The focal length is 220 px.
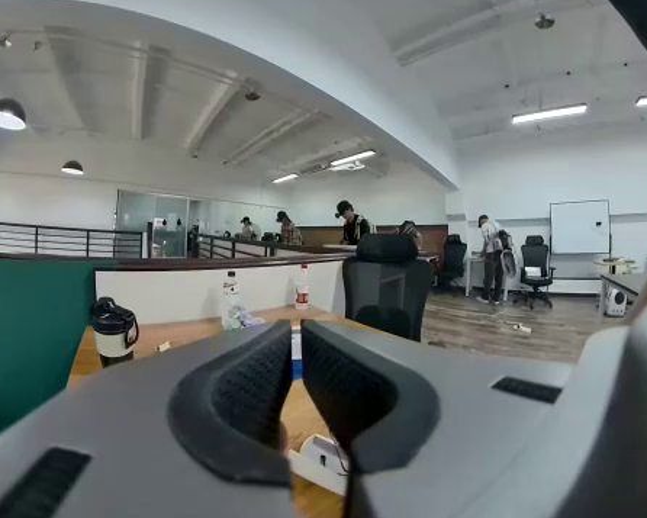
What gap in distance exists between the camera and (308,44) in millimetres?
1034

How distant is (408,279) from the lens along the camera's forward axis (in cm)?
121.0

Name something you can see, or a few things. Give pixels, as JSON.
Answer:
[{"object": "case", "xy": [319, 463]}]

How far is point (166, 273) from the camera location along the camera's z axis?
688mm

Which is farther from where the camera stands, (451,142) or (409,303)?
(451,142)

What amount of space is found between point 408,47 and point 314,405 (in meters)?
3.038

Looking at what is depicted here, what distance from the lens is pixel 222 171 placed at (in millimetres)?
4424

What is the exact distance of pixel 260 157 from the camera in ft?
15.762

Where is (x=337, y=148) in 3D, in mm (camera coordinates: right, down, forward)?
(316, -2150, 3970)

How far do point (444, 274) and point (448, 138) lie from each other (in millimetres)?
2540

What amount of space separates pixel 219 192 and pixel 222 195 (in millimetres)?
97

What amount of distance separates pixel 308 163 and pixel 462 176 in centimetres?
312.5

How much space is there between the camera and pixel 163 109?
108.38 inches

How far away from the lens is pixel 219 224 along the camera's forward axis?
4.346m

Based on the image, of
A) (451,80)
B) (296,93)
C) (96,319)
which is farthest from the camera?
(451,80)

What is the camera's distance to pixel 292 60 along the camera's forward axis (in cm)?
96.4

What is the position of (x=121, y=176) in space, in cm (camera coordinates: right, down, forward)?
(-433.2, -162.4, 329.8)

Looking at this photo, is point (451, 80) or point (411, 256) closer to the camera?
point (411, 256)
